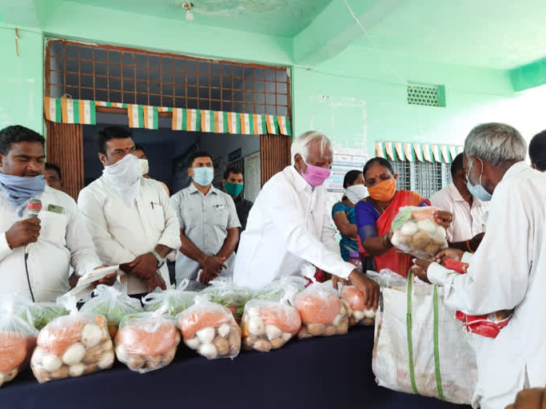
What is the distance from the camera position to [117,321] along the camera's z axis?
157cm

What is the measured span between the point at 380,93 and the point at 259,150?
6.23ft

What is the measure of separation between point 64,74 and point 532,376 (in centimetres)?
468

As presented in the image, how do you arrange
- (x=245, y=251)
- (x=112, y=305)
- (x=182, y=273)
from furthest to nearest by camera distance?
(x=182, y=273) > (x=245, y=251) > (x=112, y=305)

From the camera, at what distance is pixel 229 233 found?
4.21 meters

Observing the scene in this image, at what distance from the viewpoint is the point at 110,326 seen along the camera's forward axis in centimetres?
154

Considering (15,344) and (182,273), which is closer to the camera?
(15,344)

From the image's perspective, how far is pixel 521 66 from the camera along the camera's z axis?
692 cm

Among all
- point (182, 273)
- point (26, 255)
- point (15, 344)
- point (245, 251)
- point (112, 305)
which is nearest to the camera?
point (15, 344)

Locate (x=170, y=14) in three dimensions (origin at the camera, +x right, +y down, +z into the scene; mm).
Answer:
(-1109, -2060, 4855)

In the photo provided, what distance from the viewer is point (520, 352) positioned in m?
1.39

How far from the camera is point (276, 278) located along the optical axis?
2.38 meters

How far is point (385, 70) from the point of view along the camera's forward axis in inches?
243

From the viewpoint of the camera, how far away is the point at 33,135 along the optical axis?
6.75ft

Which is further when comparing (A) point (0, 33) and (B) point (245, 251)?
(A) point (0, 33)

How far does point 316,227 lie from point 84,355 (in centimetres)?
151

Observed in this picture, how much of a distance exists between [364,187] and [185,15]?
2.72m

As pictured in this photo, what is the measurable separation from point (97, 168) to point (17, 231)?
36.6 ft

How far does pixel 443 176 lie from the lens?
6620 mm

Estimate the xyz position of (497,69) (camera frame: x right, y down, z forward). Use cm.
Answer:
(356, -213, 703)

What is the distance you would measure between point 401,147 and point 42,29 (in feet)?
14.9

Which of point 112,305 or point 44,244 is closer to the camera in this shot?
point 112,305

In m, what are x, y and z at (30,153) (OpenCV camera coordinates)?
(-1.10, -0.23, 2.03)
